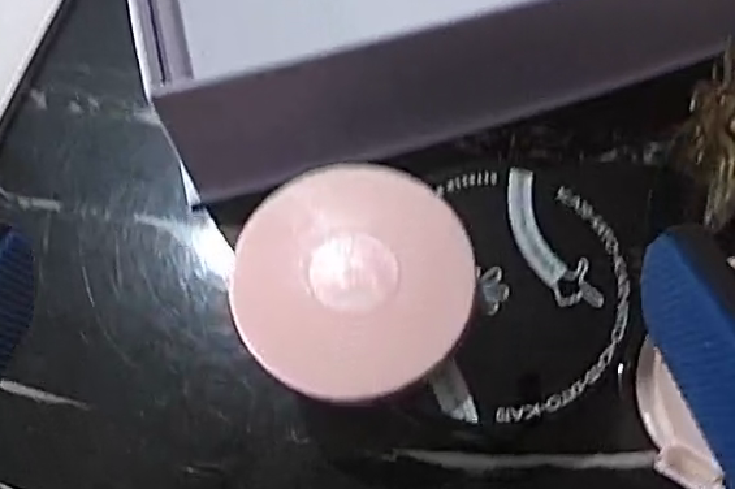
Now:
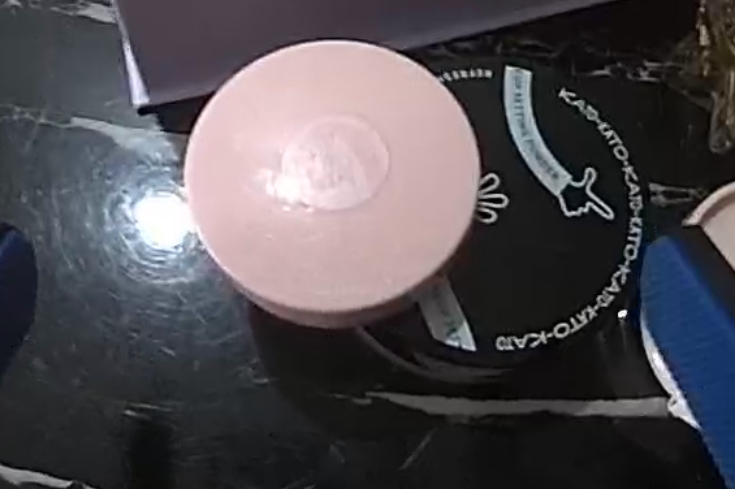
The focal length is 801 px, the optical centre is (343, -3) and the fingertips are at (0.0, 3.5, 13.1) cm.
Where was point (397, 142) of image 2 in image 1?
[406, 256]
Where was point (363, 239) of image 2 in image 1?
[378, 338]
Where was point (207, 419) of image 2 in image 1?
[256, 474]
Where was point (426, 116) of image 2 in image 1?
[431, 233]
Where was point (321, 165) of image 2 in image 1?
[342, 277]
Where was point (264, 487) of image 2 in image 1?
out of view
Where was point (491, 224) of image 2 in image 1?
[493, 314]
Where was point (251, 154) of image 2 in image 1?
[283, 267]
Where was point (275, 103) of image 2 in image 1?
[303, 223]
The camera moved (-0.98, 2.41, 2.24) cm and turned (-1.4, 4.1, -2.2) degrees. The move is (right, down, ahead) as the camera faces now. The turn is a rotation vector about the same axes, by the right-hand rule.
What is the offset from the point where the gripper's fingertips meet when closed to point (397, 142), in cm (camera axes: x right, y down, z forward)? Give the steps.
Same point in image 1: (406, 256)
Lens distortion: too large to triangulate
Depth by eye: about 13.4 cm
Right of the camera = (x - centre x) * depth / focal length = (397 - 343) * 13.4 / 801 = 0.9 cm
Down from the camera = (y - centre y) * depth / focal length = (142 - (-3)) * 13.4 / 801 = 2.4 cm
From the fingertips = (right, down, depth) - fingertips = (0.9, 2.4, 13.4) - (0.0, 3.5, 13.1) = (0.9, -1.1, 0.3) cm
If I closed now, would that point be between the fingertips? maybe
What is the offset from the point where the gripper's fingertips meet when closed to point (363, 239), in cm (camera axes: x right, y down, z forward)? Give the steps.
Same point in image 1: (378, 338)
Lens distortion: too large to triangulate
Depth by eye: about 12.5 cm
Right of the camera = (x - centre x) * depth / focal length = (363 - 343) * 12.5 / 801 = 0.3 cm
Down from the camera = (y - centre y) * depth / focal length = (239 - (-3)) * 12.5 / 801 = 3.8 cm
From the fingertips = (right, down, depth) - fingertips = (0.3, 3.8, 12.5) - (0.0, 3.5, 13.1) = (0.3, 0.3, -0.6) cm
If I closed now, would that point be between the fingertips? yes
